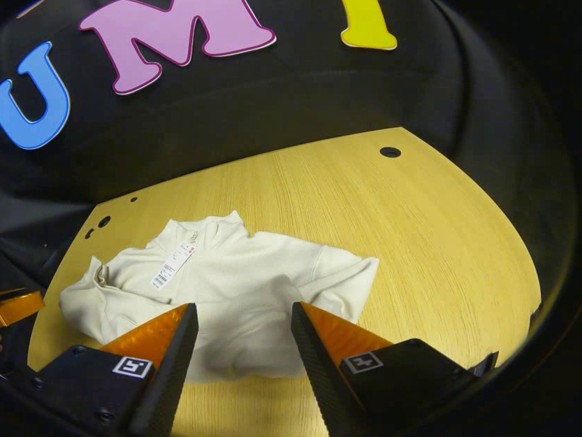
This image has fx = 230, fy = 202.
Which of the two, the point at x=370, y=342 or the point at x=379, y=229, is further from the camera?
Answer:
The point at x=379, y=229.
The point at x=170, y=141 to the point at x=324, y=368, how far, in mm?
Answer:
Approximately 587 mm.
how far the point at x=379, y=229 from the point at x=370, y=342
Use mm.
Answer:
Approximately 305 mm.
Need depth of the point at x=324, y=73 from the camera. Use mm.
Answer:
Approximately 418 mm.
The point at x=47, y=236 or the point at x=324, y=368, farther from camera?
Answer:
The point at x=47, y=236.
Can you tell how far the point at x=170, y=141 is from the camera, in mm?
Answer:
Approximately 474 mm.
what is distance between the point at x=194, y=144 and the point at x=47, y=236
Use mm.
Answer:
Approximately 661 mm.
